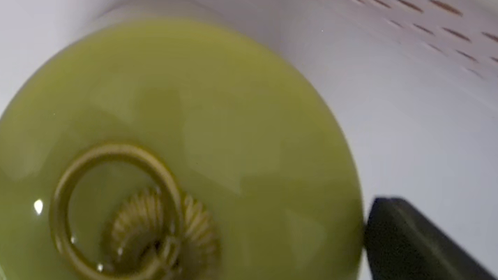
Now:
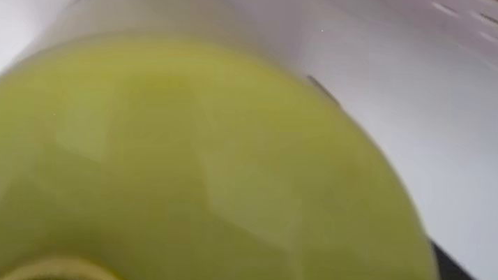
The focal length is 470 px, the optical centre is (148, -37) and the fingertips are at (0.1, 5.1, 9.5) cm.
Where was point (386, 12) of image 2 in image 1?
[348, 30]
